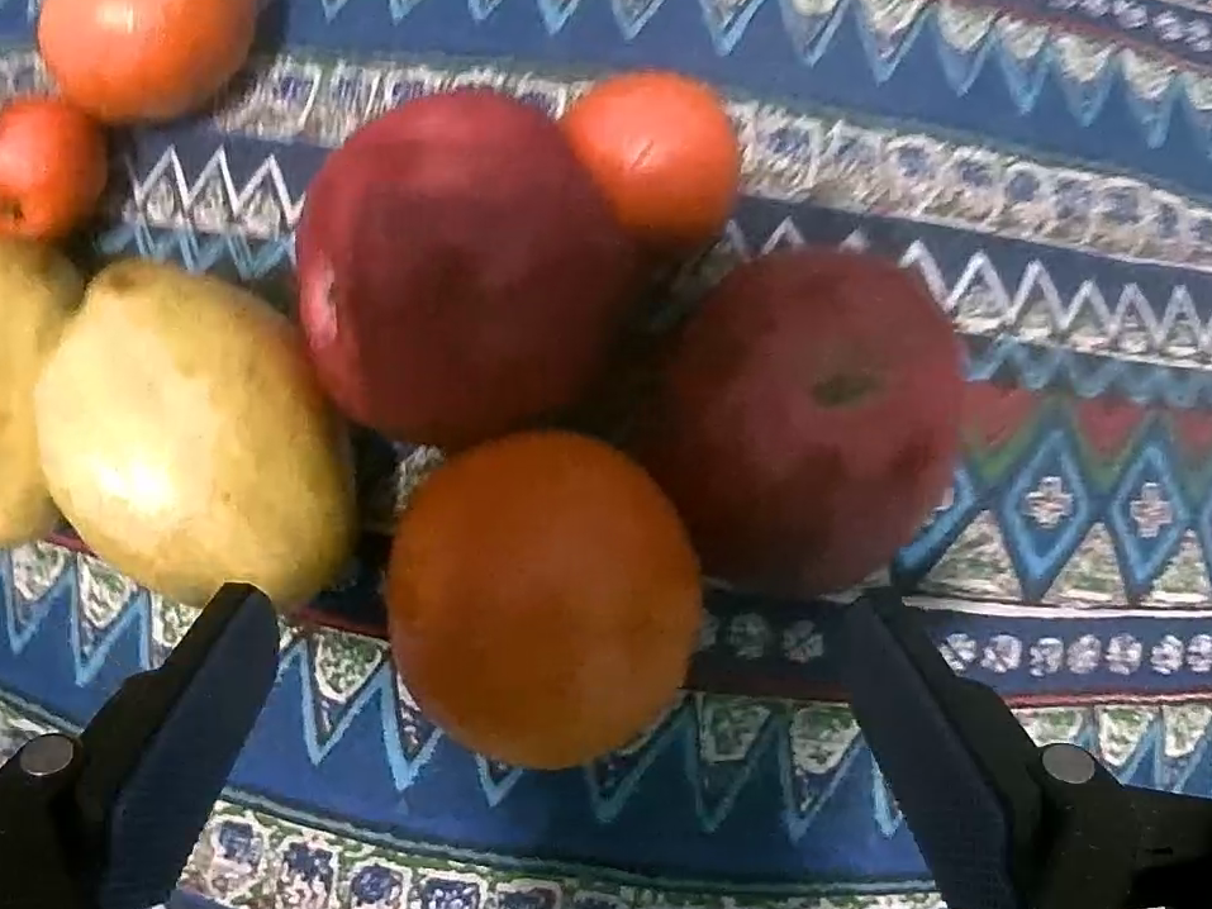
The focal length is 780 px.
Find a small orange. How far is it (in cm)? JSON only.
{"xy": [541, 588], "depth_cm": 12.5}
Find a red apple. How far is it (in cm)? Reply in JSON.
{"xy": [802, 438], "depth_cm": 13.7}
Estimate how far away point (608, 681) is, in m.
0.125
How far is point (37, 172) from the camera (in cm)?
16.8
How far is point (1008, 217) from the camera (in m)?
0.188
